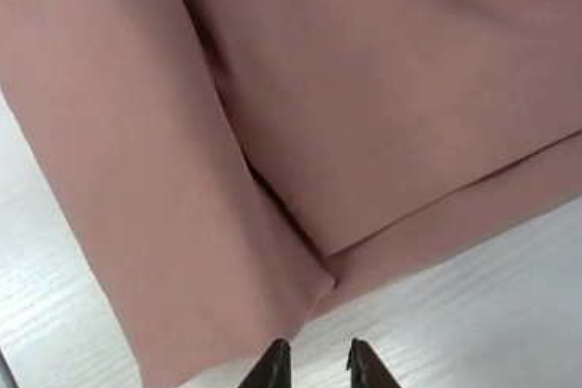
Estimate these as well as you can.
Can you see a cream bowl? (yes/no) No
If I wanted my jaws lined up with the pink shirt at pixel <457, 80>, how far would I slide sideways? In centimeters, please. 4.8 to the right
